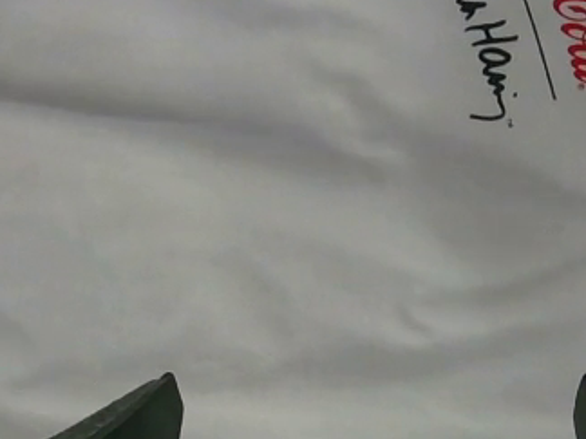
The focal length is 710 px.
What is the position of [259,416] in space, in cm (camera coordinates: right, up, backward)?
(-1.3, -7.8, -27.8)

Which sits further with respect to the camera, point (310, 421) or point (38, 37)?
point (38, 37)

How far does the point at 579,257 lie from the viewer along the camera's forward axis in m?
0.228

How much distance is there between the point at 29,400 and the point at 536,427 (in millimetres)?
218

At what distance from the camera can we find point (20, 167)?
1.020 ft

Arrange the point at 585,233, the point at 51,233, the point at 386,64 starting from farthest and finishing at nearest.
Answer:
the point at 51,233, the point at 386,64, the point at 585,233

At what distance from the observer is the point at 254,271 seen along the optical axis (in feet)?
0.899

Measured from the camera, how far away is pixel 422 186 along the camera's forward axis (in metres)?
0.247

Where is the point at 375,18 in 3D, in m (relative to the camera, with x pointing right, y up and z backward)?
(0.029, 0.069, -0.250)

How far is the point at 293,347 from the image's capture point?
270 mm

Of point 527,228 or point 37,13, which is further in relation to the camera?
point 37,13

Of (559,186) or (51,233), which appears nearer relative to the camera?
(559,186)

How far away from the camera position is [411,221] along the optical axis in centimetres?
25.0

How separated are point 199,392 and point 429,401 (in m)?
0.095

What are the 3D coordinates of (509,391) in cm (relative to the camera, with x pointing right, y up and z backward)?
(7.7, -6.1, -24.0)

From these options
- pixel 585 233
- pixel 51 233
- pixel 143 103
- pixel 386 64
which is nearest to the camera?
pixel 585 233

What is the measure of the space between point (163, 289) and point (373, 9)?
0.439 ft

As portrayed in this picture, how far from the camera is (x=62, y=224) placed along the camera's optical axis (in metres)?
0.305

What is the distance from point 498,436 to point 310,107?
13.7cm

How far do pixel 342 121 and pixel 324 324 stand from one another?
0.075 m

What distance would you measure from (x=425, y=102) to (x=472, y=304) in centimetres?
7.2

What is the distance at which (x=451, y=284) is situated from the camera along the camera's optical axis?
0.245m

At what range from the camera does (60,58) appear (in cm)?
30.0
